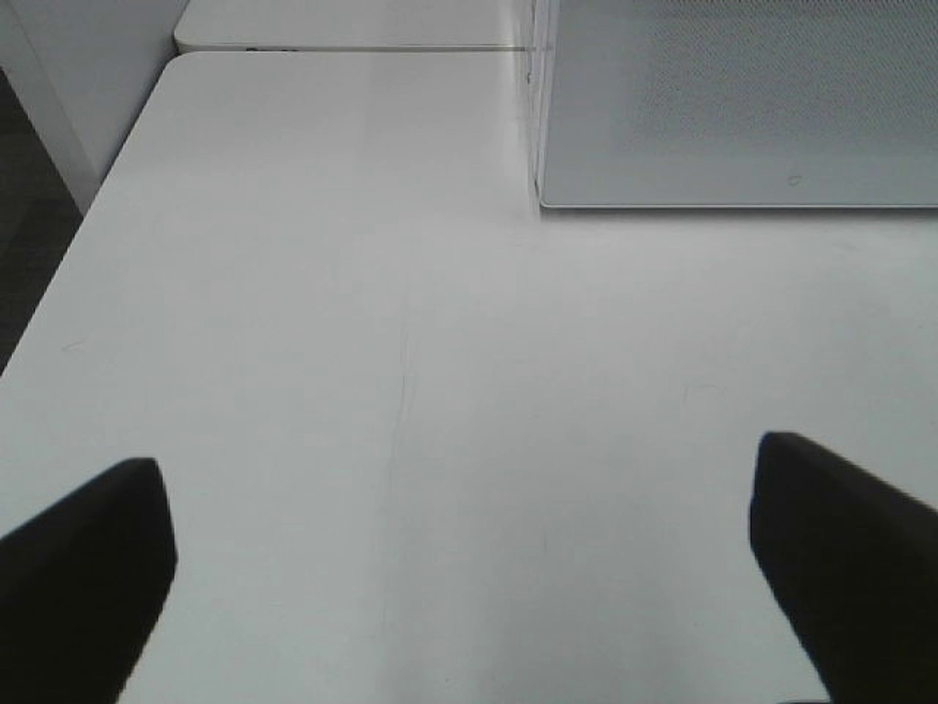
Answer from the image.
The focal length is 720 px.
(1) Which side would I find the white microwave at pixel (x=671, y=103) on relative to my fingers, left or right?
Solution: right
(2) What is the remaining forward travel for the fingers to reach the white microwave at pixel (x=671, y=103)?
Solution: 0.377 m from the fingertips.
